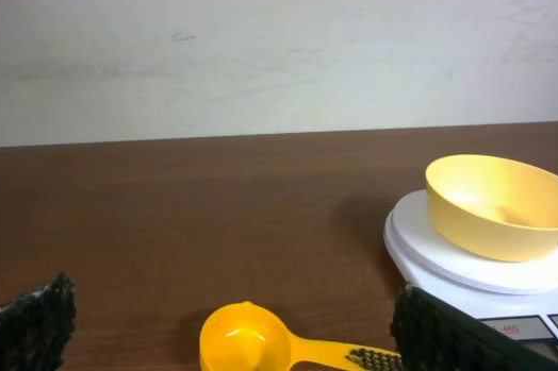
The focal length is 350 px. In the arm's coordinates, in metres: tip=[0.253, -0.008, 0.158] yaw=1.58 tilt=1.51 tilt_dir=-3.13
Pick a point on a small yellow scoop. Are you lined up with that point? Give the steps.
Small yellow scoop: at (247, 342)
Going straight down, the gripper lands: below the image
Offset right in the image: about -0.001 m
Offset up in the image: about 0.097 m
Image right, in the arm's axes = (cos(yaw), sin(yaw)) = (cos(1.58), sin(1.58)) = (-0.009, 1.000)
Image up, in the arm's axes = (-sin(yaw), cos(yaw)) = (-1.000, -0.009)
Move = offset right * image right + offset up * image up = -0.001 * (-0.009, 1.000) + 0.097 * (-1.000, -0.009) = (-0.097, -0.002) m
Target = tip + move = (0.253, -0.008) + (-0.097, -0.002) = (0.156, -0.010) m
Distance to move = sqrt((-0.097)^2 + (-0.002)^2) = 0.097 m
Lined up (within 0.02 m)? 0.097 >= 0.02, so no
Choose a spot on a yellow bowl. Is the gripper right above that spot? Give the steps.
Yellow bowl: at (503, 206)
Going straight down, the gripper lands: below the image
Offset right in the image: about 0.256 m
Offset up in the image: about 0.218 m
Image right, in the arm's axes = (cos(yaw), sin(yaw)) = (cos(1.58), sin(1.58)) = (-0.009, 1.000)
Image up, in the arm's axes = (-sin(yaw), cos(yaw)) = (-1.000, -0.009)
Move = offset right * image right + offset up * image up = 0.256 * (-0.009, 1.000) + 0.218 * (-1.000, -0.009) = (-0.220, 0.254) m
Target = tip + move = (0.253, -0.008) + (-0.220, 0.254) = (0.033, 0.246) m
Distance to move = sqrt((-0.220)^2 + 0.254^2) = 0.336 m
Lined up (within 0.02 m)? 0.336 >= 0.02, so no
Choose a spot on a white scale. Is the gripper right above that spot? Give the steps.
White scale: at (520, 296)
Going straight down, the gripper lands: below the image
Offset right in the image: about 0.216 m
Offset up in the image: about 0.125 m
Image right, in the arm's axes = (cos(yaw), sin(yaw)) = (cos(1.58), sin(1.58)) = (-0.009, 1.000)
Image up, in the arm's axes = (-sin(yaw), cos(yaw)) = (-1.000, -0.009)
Move = offset right * image right + offset up * image up = 0.216 * (-0.009, 1.000) + 0.125 * (-1.000, -0.009) = (-0.127, 0.215) m
Target = tip + move = (0.253, -0.008) + (-0.127, 0.215) = (0.126, 0.207) m
Distance to move = sqrt((-0.127)^2 + 0.215^2) = 0.250 m
Lined up (within 0.02 m)? 0.250 >= 0.02, so no
